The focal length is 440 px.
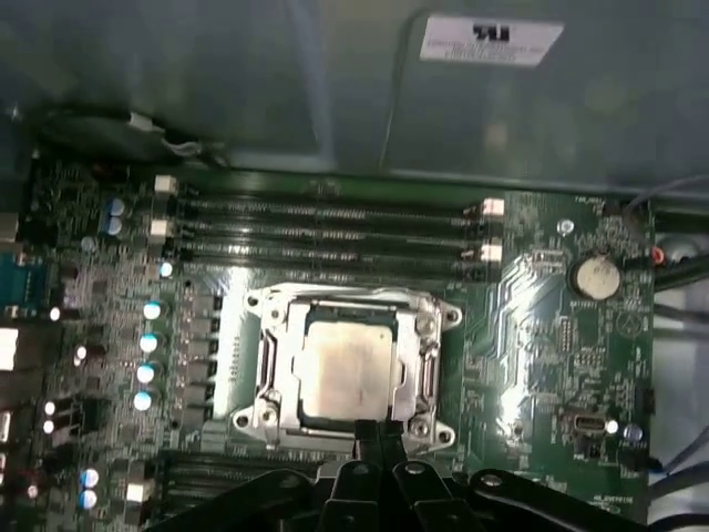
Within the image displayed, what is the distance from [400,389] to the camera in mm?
198

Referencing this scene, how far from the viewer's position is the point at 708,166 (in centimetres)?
16.9

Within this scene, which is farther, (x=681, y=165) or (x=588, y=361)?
(x=588, y=361)

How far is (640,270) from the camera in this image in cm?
20.7

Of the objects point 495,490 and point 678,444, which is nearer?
point 495,490

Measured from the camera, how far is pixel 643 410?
20.1 cm

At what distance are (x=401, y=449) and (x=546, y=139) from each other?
0.383 ft

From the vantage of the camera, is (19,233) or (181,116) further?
(19,233)

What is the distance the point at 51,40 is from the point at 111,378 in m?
0.145

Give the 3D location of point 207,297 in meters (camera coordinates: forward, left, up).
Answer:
(0.203, 0.067, -0.012)

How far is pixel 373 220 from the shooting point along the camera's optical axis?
20.9cm

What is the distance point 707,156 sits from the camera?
158 mm

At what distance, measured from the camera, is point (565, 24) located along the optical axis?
0.307ft

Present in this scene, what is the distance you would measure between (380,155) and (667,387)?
0.601 feet

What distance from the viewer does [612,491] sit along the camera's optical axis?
0.201m

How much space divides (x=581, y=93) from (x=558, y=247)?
10.2cm

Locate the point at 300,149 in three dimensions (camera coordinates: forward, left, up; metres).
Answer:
(0.192, 0.022, 0.053)

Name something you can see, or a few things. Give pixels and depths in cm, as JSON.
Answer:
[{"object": "cpu cover", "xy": [342, 306], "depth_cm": 20.5}]
